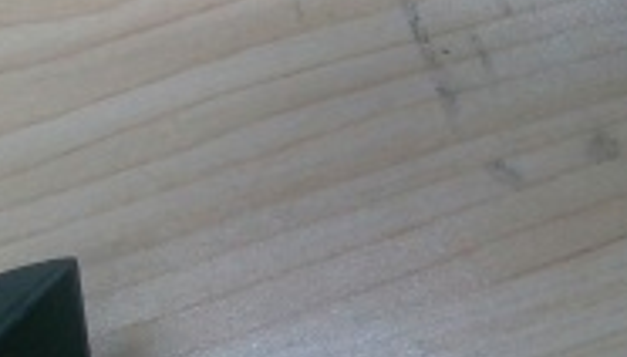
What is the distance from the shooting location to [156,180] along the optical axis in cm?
11.6

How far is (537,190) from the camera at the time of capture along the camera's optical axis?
0.366 feet

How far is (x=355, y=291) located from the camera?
105 mm

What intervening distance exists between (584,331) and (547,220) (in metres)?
0.018

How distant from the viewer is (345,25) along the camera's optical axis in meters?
0.128

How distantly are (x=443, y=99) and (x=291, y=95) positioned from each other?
0.98 inches

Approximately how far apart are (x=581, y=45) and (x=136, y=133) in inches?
2.98

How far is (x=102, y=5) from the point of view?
0.133 m

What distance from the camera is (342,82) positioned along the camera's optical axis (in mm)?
123

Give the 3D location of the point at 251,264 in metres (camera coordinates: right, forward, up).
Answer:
(-0.009, 0.108, -0.013)

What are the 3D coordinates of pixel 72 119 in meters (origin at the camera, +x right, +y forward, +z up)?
(-0.039, 0.122, 0.009)

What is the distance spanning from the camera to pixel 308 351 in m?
0.101

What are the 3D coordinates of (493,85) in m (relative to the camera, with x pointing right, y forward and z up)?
(0.030, 0.121, 0.015)

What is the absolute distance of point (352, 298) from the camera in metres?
0.105

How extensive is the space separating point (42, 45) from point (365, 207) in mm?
63

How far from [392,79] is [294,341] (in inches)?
1.86

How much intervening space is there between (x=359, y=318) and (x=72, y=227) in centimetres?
4.6

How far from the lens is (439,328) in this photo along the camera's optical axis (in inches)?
4.02
